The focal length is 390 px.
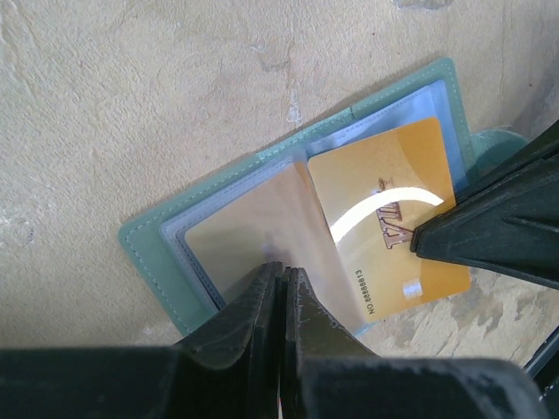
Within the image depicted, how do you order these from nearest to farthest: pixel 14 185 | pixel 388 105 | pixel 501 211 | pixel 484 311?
pixel 14 185, pixel 501 211, pixel 388 105, pixel 484 311

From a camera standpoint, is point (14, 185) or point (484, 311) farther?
point (484, 311)

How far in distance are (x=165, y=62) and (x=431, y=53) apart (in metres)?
0.117

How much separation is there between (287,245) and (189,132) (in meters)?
0.060

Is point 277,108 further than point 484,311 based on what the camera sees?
No

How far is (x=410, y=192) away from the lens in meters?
0.157

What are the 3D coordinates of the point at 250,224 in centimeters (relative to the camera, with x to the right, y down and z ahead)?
(-1.1, 0.6, 15.5)

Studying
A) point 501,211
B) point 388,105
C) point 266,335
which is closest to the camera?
point 266,335

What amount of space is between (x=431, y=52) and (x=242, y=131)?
0.316 feet

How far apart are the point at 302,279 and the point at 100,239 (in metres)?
0.072

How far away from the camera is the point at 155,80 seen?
0.437ft

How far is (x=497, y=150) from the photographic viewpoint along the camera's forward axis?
0.643 feet

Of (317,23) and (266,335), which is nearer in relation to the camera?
(266,335)

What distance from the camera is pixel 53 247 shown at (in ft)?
0.435

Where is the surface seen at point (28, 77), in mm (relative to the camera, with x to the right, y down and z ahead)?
(-76, -40, 120)

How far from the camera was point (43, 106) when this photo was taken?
12.3 cm

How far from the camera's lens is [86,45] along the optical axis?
0.124m

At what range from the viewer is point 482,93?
188 millimetres

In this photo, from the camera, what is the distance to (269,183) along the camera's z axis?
15.4cm

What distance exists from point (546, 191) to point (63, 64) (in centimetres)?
17.3

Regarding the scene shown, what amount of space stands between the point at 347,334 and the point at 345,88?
0.365 ft

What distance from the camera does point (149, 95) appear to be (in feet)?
0.438

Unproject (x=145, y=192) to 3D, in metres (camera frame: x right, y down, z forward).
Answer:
(-0.047, -0.006, 0.140)
